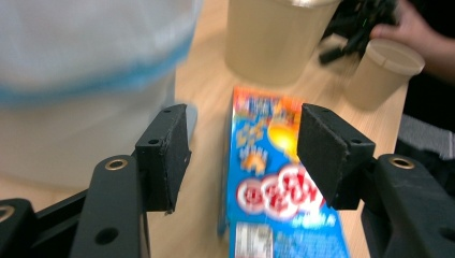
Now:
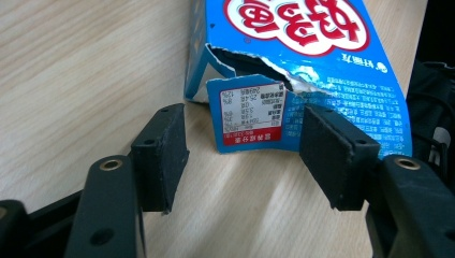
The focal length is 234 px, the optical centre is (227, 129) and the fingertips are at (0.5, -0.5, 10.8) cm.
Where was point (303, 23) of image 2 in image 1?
[281, 193]
